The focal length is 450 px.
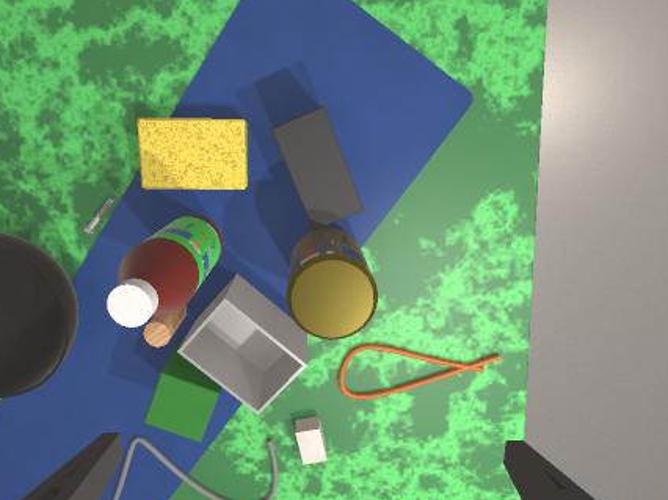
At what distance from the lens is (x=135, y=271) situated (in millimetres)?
308

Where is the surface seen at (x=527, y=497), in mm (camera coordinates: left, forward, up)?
(-45, 113, -58)

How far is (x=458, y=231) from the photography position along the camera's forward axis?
474mm

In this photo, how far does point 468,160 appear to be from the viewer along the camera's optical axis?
45.6 centimetres

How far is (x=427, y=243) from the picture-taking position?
475 millimetres

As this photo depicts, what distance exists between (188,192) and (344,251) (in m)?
0.180

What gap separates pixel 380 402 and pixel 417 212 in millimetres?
218

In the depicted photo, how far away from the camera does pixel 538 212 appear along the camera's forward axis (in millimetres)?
1372

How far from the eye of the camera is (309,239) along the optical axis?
0.428 m

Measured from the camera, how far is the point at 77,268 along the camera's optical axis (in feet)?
1.509

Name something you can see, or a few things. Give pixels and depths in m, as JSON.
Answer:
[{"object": "bottle", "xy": [165, 270], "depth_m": 0.318}, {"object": "block", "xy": [317, 168], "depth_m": 0.386}, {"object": "sponge", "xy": [193, 154], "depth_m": 0.413}, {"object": "bin", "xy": [246, 348], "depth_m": 0.489}, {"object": "can", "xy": [330, 286], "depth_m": 0.363}, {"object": "cylinder", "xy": [163, 328], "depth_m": 0.416}]

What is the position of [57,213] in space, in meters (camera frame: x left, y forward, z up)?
(0.287, 0.444, 0.038)

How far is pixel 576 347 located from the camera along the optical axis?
148.9 centimetres

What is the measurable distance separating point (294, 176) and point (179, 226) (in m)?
0.111
